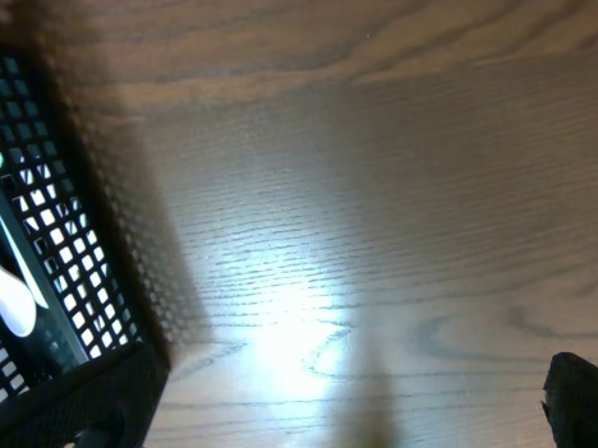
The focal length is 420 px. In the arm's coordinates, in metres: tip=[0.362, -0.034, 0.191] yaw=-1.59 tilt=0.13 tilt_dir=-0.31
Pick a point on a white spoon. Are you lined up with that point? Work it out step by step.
White spoon: pixel (9, 292)
Going straight down, the gripper lands at: (338, 189)
Error right in the picture ≈ -0.241 m
Error up in the picture ≈ -0.075 m
Picture right, in the arm's axes = (cos(yaw), sin(yaw)) = (cos(-1.59), sin(-1.59)) = (-0.019, -1.000)
Picture up, in the arm's axes = (-sin(yaw), cos(yaw)) = (1.000, -0.019)
Move = error right · picture right + error up · picture up = -0.241 · (-0.019, -1.000) + (-0.075) · (1.000, -0.019) = (-0.070, 0.242) m
New position = tip + move = (0.362, -0.034) + (-0.070, 0.242) = (0.292, 0.208) m
Distance to move = √((-0.070)² + 0.242²) = 0.252 m
Lined up (within 0.02 m)? 0.252 ≥ 0.02, so no
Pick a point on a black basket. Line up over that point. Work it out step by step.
Black basket: pixel (97, 323)
Going straight down, the gripper lands at: (338, 189)
Error right in the picture ≈ -0.154 m
Error up in the picture ≈ -0.075 m
Picture right, in the arm's axes = (cos(yaw), sin(yaw)) = (cos(-1.59), sin(-1.59)) = (-0.019, -1.000)
Picture up, in the arm's axes = (-sin(yaw), cos(yaw)) = (1.000, -0.019)
Move = error right · picture right + error up · picture up = -0.154 · (-0.019, -1.000) + (-0.075) · (1.000, -0.019) = (-0.072, 0.155) m
New position = tip + move = (0.362, -0.034) + (-0.072, 0.155) = (0.290, 0.121) m
Distance to move = √((-0.072)² + 0.155²) = 0.171 m
Lined up already (within 0.02 m)? 0.171 ≥ 0.02, so no
